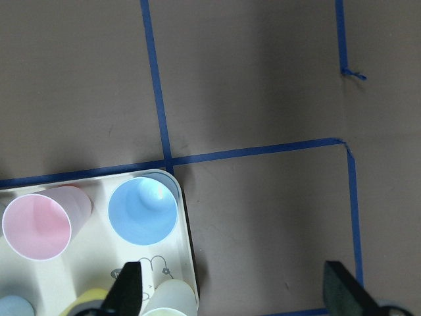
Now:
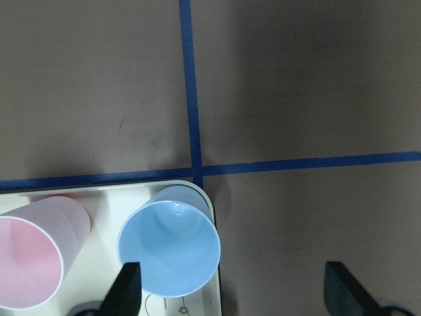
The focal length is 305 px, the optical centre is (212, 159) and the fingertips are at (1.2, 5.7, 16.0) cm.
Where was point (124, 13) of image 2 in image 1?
[107, 50]
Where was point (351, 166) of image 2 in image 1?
[283, 151]
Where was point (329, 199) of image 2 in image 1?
[269, 178]
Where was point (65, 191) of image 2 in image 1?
[72, 181]
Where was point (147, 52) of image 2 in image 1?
[125, 76]
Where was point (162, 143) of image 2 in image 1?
[140, 142]
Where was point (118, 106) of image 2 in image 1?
[107, 117]
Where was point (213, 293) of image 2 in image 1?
[187, 257]
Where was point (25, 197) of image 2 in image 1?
[43, 187]
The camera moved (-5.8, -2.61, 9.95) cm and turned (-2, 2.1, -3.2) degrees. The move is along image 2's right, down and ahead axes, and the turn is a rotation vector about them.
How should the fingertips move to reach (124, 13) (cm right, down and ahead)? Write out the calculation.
Same point in image 1: (107, 50)
Lens distortion: small
Without the rotation = (107, 50) rotated by (2, -2.1, 3.2) degrees = (100, 30)
Shift in x = 100 - 124 = -24 px
Pixels from centre = 100 - 212 = -112 px
Depth = (focal length · move right - pixels from centre · move ahead) / shift = (305 · (-5.8) - (-112) · 9.95) / (-24) = (-1769 - (-1114.4)) / (-24) = -654.6 / (-24) = 27.3 cm
Right of the camera = (x - centre x) · depth / focal length = (124 - 212) · 27.3 / 305 = -7.9 cm
Down from the camera = (y - centre y) · depth / focal length = (13 - 159) · 27.3 / 305 = -13.1 cm
From the fingertips = (right, down, depth) - fingertips = (-7.9, -13.1, 27.3) - (1.2, 5.7, 16.0) = (-9.1, -18.8, 11.3) cm
Between the fingers? no
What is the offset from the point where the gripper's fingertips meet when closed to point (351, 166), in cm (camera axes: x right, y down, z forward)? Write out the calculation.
Same point in image 1: (283, 151)
Lens distortion: small
Without the rotation = (283, 151) rotated by (2, -2.1, 3.2) degrees = (272, 144)
Shift in x = 272 - 351 = -79 px
Pixels from centre = 272 - 212 = 60 px
Depth = (focal length · move right - pixels from centre · move ahead) / shift = (305 · (-5.8) - 60 · 9.95) / (-79) = (-1769 - 597) / (-79) = -2366 / (-79) = 29.9 cm
Right of the camera = (x - centre x) · depth / focal length = (351 - 212) · 29.9 / 305 = 13.6 cm
Down from the camera = (y - centre y) · depth / focal length = (166 - 159) · 29.9 / 305 = 0.7 cm
From the fingertips = (right, down, depth) - fingertips = (13.6, 0.7, 29.9) - (1.2, 5.7, 16.0) = (12.4, -5.0, 13.9) cm
Between the fingers? no
